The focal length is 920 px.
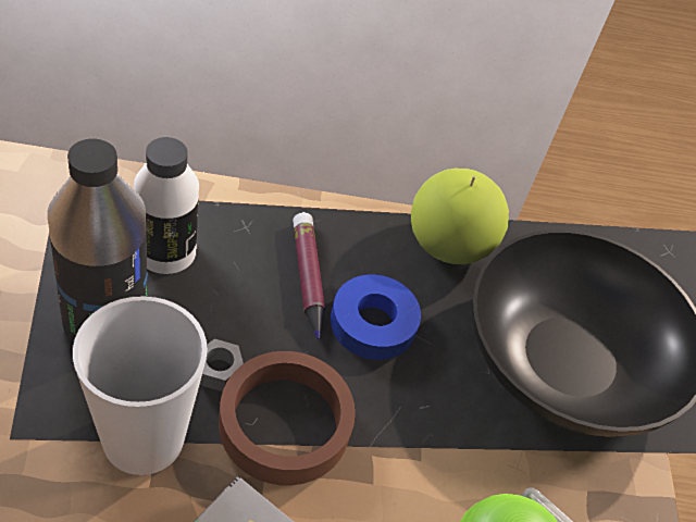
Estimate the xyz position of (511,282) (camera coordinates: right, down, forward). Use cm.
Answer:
(13.7, 1.8, 77.0)

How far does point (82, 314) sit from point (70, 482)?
0.379ft

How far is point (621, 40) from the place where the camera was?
234.1 cm

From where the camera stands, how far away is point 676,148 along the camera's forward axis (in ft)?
6.90

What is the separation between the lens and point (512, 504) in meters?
0.59

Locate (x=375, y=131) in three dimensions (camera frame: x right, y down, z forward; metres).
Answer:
(0.036, -0.171, 1.211)

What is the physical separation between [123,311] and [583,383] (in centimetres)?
36.9

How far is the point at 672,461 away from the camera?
5.160 ft

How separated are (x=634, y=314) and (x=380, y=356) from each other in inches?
8.84

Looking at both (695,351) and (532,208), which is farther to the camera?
(532,208)

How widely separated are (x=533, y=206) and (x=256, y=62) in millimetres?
931

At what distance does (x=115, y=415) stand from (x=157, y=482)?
0.10 metres

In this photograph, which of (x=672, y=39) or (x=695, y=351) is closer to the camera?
(x=695, y=351)

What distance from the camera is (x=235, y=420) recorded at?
0.65 meters

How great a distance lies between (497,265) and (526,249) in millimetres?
35

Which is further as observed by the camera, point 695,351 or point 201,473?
point 695,351

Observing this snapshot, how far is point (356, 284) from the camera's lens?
745 millimetres

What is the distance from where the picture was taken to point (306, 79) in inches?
45.41

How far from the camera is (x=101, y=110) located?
1.22m

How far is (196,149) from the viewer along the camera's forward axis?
1.26 meters

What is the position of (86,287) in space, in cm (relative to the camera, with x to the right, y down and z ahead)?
(-17.8, 1.8, 62.8)

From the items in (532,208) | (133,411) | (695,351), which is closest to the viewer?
(133,411)

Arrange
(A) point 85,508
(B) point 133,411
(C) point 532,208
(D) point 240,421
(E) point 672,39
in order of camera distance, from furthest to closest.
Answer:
(E) point 672,39
(C) point 532,208
(D) point 240,421
(A) point 85,508
(B) point 133,411
